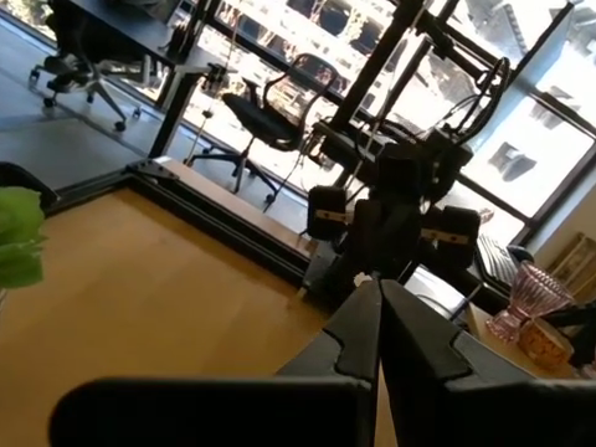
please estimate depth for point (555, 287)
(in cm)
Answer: 45.8
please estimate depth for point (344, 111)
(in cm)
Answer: 108.7
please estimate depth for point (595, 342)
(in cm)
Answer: 51.2
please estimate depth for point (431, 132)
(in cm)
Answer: 46.9
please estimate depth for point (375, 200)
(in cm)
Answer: 42.1
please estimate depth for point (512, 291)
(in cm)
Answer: 46.6
